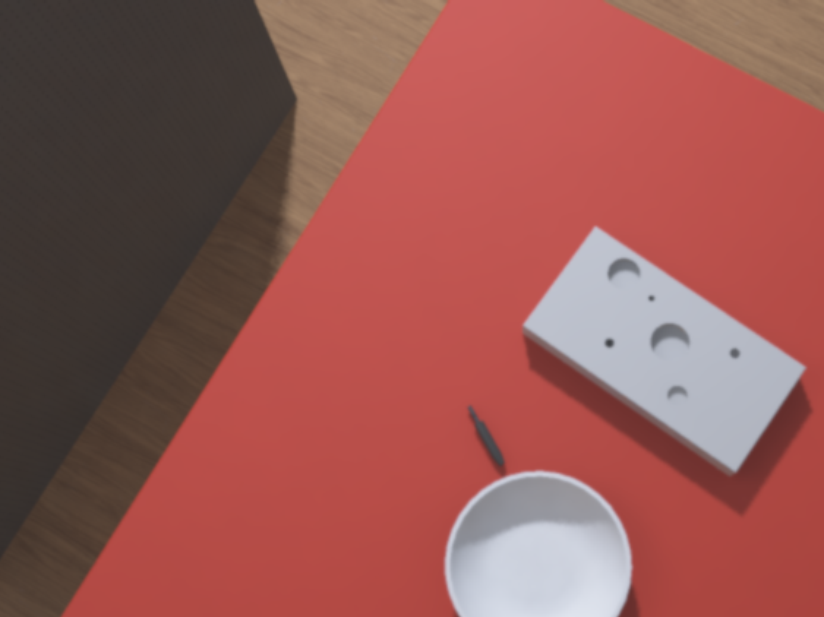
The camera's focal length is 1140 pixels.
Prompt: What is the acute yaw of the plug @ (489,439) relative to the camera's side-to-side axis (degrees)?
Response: 62°

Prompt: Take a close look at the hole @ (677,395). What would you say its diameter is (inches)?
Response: 0.6 inches

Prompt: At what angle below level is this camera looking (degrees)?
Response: 74°

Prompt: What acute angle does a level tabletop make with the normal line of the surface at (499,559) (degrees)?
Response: 90°

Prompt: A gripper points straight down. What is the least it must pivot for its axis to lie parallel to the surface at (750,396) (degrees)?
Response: 90°

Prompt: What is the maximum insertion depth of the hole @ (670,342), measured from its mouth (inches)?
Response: 0.3 inches

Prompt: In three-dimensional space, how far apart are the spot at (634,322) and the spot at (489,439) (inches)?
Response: 5.1 inches

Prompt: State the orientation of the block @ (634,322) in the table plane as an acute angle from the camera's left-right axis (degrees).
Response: 37°

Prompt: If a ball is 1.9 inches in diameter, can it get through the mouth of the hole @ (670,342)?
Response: nope

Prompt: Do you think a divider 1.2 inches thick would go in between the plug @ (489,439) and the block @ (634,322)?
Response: yep

